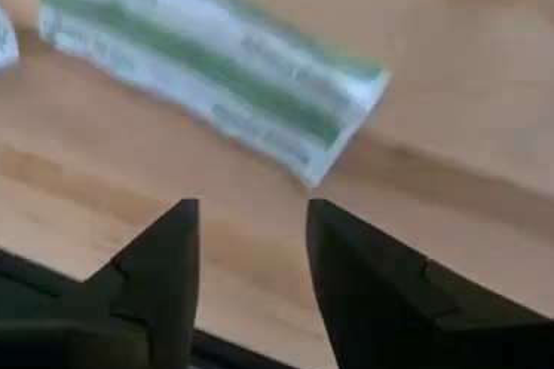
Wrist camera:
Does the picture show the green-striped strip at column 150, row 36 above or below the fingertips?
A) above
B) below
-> A)
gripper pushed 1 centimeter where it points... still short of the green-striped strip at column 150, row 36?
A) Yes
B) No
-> A)
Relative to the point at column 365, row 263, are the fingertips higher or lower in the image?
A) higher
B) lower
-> A)
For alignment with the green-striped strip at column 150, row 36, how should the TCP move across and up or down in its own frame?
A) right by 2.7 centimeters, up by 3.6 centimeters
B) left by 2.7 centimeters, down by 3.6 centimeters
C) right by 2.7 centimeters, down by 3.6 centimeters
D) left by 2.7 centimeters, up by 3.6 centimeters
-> D)
